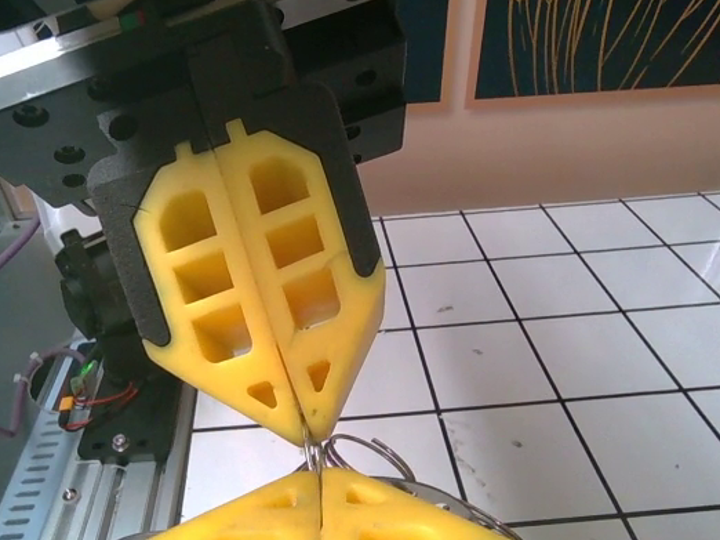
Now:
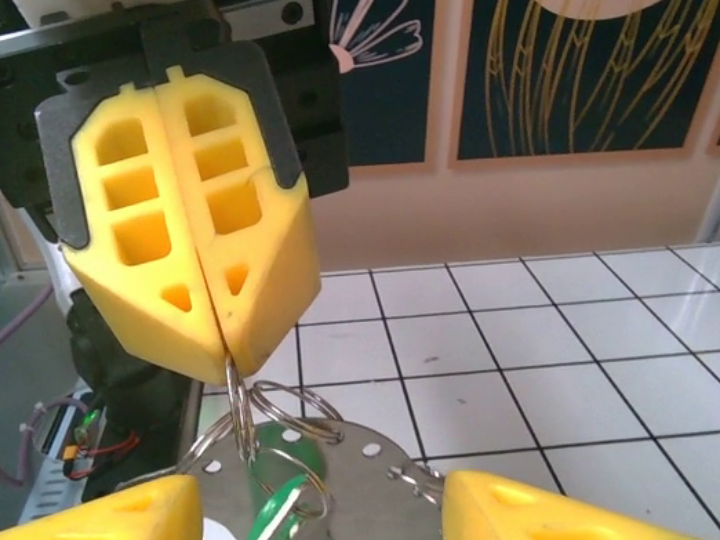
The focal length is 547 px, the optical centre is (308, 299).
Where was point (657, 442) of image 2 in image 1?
[686, 395]
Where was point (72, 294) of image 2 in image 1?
[63, 236]
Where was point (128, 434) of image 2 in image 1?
[127, 385]
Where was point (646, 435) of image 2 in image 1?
[675, 387]
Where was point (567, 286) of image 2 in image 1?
[591, 234]
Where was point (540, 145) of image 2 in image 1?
[565, 82]
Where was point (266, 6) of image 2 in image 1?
moved
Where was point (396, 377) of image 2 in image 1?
[408, 327]
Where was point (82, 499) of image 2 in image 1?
[80, 453]
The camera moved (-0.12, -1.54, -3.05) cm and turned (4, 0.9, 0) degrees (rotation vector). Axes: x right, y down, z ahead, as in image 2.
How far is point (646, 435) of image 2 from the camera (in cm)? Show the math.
Same point in image 1: (675, 387)
Lens distortion: small
Corrected for the turn = (675, 387) rotated by (-4, -0.9, 0) degrees = (668, 426)
Disparity in x = 668 - 646 = 22 px
Pixels from centre = 668 - 308 = 360 px
Depth = (focal length * move right - pixels from centre * move ahead) / disparity = (547 * (-0.12) - 360 * (-3.05)) / 22 = (-65.64 - (-1098)) / 22 = 1032.36 / 22 = 46.9 cm
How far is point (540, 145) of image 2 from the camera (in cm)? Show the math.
Same point in image 1: (565, 82)
Lens distortion: small
Corrected for the turn = (565, 82) rotated by (-4, -0.9, 0) degrees = (548, 126)
Disparity in y = 126 - 145 = -19 px
Pixels from centre = 126 - 299 = -173 px
Depth = (focal length * move down - pixels from centre * move ahead) / disparity = (547 * (-1.54) - (-173) * (-3.05)) / (-19) = (-842.38 - 527.65) / (-19) = -1370.03 / (-19) = 72.1 cm
